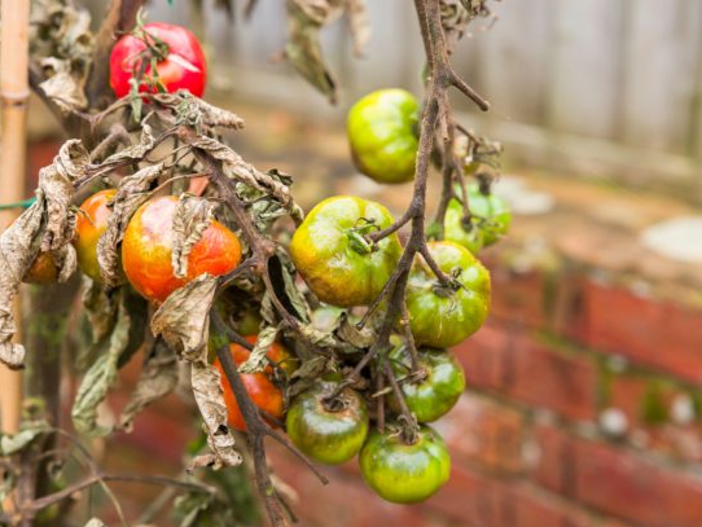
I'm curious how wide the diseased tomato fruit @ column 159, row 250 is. Approx. 59 mm
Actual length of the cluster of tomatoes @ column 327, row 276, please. Approx. 288 mm
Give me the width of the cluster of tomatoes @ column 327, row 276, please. Approx. 174 mm
